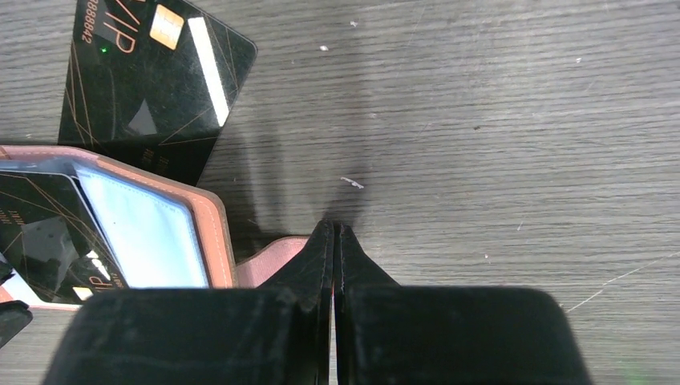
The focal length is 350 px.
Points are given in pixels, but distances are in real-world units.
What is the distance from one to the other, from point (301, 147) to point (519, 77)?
7.7 centimetres

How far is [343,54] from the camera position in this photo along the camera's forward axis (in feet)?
0.36

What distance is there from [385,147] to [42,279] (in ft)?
0.61

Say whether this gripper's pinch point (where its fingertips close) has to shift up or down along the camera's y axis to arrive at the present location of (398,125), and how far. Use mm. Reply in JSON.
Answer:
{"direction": "up", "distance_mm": 41}

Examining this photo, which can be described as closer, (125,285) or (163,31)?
(163,31)

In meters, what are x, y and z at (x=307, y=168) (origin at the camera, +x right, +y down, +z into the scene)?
(-0.013, -0.010, 0.135)

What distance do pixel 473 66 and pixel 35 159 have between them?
0.17 m

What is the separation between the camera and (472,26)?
0.10 m

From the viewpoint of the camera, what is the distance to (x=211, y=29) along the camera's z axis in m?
0.11

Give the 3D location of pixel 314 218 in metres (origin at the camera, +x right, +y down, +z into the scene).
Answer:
(-0.012, 0.011, 0.149)

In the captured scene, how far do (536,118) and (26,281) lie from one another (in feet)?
0.81

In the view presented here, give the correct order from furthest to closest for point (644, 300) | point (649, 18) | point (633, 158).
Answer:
point (644, 300) → point (633, 158) → point (649, 18)

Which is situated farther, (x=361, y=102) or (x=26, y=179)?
(x=26, y=179)

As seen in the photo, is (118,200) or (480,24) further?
(118,200)

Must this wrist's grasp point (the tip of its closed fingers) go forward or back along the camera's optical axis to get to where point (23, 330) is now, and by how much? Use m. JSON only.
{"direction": "forward", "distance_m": 0.069}

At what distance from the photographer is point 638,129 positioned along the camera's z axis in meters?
0.12

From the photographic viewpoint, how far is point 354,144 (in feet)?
0.42

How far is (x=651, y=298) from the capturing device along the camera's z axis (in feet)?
0.53

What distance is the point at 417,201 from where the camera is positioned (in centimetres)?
14.0

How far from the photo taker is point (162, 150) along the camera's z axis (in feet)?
0.44

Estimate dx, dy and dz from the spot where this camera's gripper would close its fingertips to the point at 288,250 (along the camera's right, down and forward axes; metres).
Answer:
(-0.021, 0.009, 0.008)

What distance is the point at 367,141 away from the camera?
0.13 metres

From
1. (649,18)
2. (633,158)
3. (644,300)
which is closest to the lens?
(649,18)

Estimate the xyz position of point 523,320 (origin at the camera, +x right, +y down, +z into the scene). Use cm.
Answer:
(1.7, 1.2, 3.3)

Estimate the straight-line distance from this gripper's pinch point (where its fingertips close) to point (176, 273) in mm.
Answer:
77

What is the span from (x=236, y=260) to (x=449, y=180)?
105 mm

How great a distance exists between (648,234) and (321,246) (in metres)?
0.14
